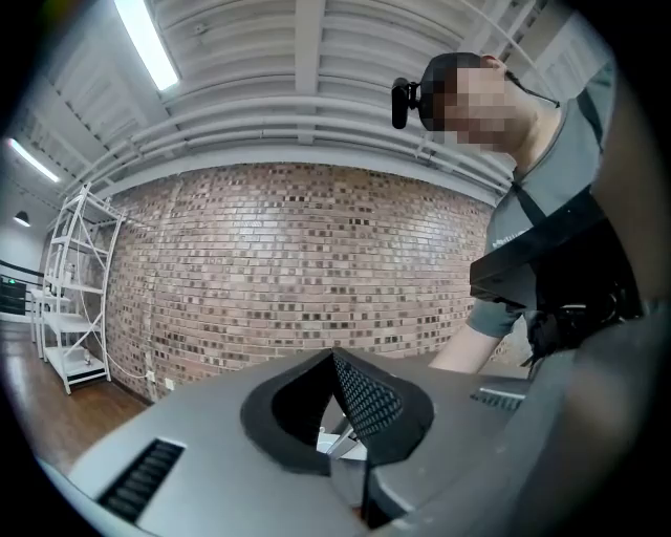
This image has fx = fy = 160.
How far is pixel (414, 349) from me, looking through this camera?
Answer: Approximately 1.083 meters.
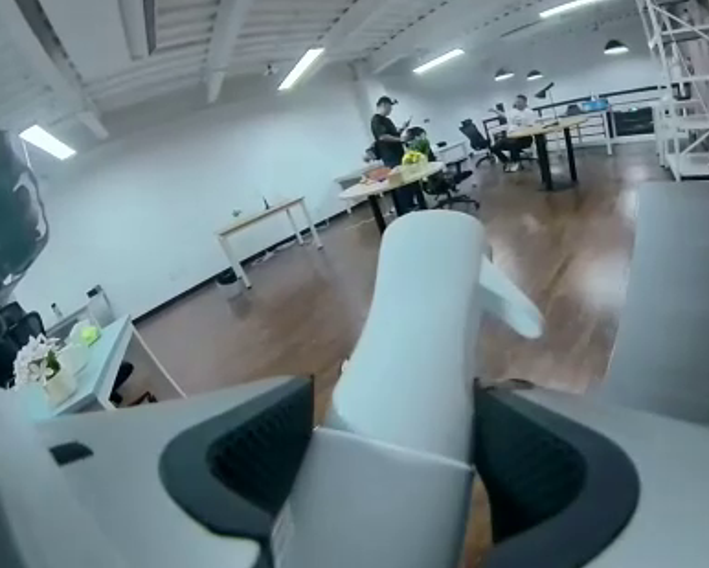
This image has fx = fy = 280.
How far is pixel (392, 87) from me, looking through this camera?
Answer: Approximately 4.770 meters.
